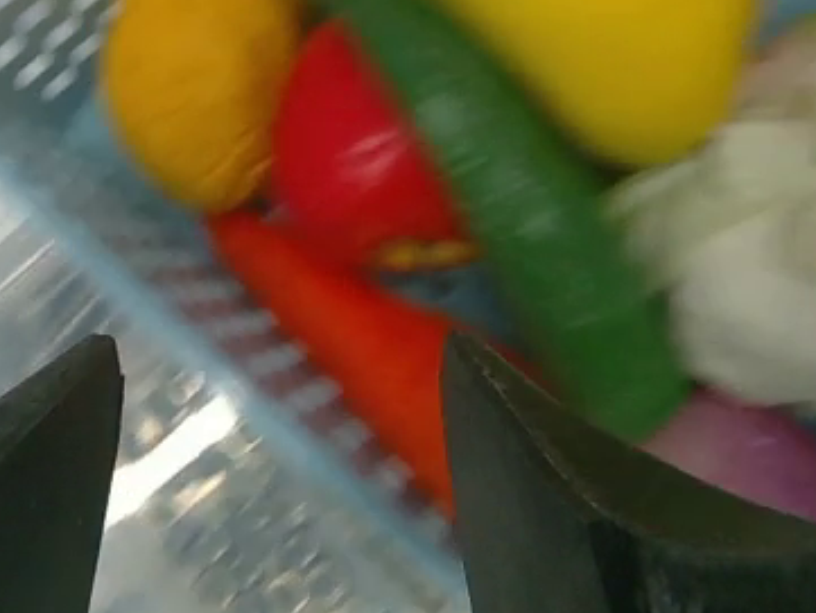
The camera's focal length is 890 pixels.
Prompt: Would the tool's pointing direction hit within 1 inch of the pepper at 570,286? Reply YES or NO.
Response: NO

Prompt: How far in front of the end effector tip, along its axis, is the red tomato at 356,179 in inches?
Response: The red tomato at 356,179: 2.9 inches.

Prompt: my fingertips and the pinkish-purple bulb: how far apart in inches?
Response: Distance is 4.9 inches.

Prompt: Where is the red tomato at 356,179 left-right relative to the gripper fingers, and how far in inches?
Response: About 0.7 inches to the right.

